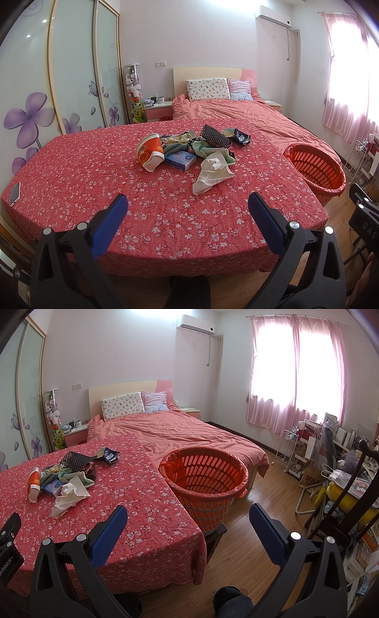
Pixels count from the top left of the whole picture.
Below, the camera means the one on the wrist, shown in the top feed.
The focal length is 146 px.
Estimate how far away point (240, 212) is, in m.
0.24
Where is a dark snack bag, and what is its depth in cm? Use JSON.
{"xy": [241, 137], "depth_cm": 44.6}
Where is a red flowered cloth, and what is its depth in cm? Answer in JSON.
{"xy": [94, 171], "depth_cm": 35.5}
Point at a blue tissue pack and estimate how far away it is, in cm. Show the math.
Position in the image: (180, 159)
Edge pixels: (167, 155), (192, 164)
Apparent size = √((192 - 167)² + (164 - 155)²) = 27 px
Actual size ≈ 7.0 cm
Depth = focal length · actual size / apparent size = 146 · 7.0 / 27 = 37.9 cm
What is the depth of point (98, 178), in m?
0.33
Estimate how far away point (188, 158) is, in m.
0.36
